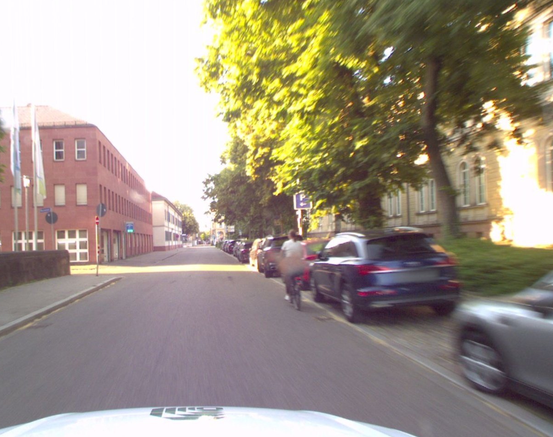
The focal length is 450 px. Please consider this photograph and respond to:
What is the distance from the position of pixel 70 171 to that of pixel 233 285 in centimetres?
1844

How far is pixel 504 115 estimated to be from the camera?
15397mm

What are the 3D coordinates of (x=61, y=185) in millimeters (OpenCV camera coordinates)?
(-14572, -2248, 27951)

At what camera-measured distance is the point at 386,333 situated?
25.0ft

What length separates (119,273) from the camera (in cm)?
2164

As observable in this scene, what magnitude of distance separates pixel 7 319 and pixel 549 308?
8867 millimetres

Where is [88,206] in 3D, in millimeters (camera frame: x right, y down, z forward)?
(-12673, -837, 27996)

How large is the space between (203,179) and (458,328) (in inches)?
1813

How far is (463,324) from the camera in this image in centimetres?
501

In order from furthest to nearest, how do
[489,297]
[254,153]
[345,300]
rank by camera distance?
[254,153] → [345,300] → [489,297]

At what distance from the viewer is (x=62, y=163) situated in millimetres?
27864

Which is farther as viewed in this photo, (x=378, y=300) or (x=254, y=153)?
(x=254, y=153)

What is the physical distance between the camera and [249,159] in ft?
97.7

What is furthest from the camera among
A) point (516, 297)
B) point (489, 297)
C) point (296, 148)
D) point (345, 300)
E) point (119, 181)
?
point (119, 181)

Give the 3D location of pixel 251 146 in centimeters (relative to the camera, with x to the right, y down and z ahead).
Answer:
(-188, -459, 2945)

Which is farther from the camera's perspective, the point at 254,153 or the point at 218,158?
the point at 218,158

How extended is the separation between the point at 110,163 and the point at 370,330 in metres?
29.5

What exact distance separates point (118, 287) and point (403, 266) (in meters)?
10.7

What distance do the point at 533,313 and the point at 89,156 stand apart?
93.6 ft

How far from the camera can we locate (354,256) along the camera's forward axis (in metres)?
8.46

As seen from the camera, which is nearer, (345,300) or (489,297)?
(489,297)

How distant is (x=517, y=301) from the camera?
13.9 ft

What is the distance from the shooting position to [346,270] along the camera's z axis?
868 centimetres
